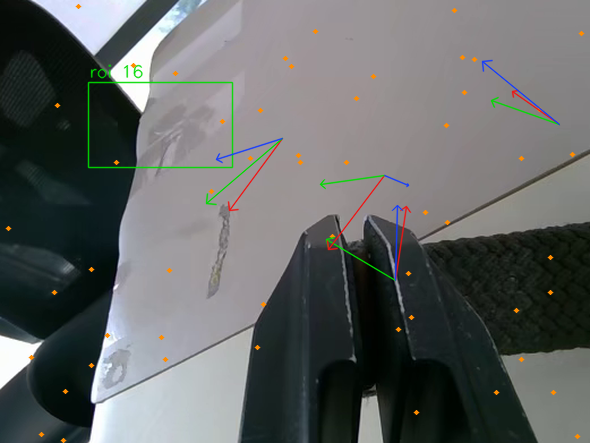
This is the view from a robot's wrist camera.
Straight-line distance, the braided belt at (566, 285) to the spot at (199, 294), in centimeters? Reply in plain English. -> approx 19.0 cm
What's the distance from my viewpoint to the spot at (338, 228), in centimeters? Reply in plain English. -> About 8.9 cm from the camera.
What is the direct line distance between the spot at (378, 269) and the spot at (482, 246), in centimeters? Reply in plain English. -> I get 3.5 cm.
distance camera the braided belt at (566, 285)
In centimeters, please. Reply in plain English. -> The braided belt at (566, 285) sits about 9.5 cm away.
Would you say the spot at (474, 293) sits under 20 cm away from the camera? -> yes
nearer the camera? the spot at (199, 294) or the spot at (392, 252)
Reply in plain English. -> Pretty sure it's the spot at (392, 252).
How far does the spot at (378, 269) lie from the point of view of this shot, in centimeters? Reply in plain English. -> That's 8.0 cm.
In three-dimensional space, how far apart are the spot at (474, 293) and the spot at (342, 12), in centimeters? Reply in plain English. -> Somewhere around 24.3 cm.
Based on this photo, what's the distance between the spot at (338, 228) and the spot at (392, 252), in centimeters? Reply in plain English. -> Around 1.6 cm.
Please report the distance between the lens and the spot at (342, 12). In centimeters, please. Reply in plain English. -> 28.6 cm.
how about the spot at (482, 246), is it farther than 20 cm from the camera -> no
